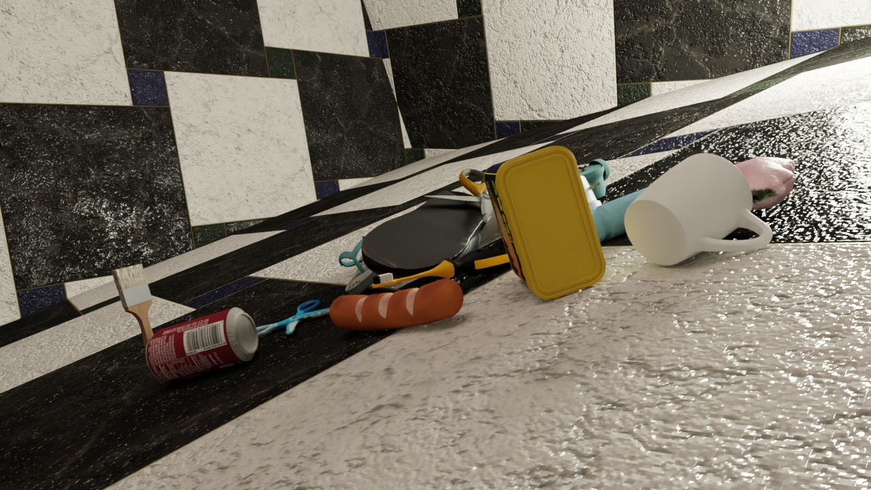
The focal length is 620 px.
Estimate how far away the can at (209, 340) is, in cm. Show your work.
Edge pixels: (146, 359), (257, 329)
True span across the line of sight ≈ 13.2 cm
Span in the image = √((257 - 146)² + (359 - 329)²) = 115 px
Distance = focal length × true span / span in the image = 620 × 13.2 / 115 = 71.2 cm
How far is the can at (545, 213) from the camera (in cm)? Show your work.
Edge pixels: (525, 154), (568, 294)
True span across the line of sight ≈ 14.7 cm
Span in the image = √((568 - 525)² + (294 - 154)²) = 146 px
Distance = focal length × true span / span in the image = 620 × 14.7 / 146 = 62.4 cm
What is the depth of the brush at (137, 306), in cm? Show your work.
Edge pixels: (123, 267), (146, 345)
True span across the line of sight ≈ 9.5 cm
Span in the image = √((146 - 123)² + (345 - 267)²) = 81 px
Distance = focal length × true span / span in the image = 620 × 9.5 / 81 = 72.7 cm
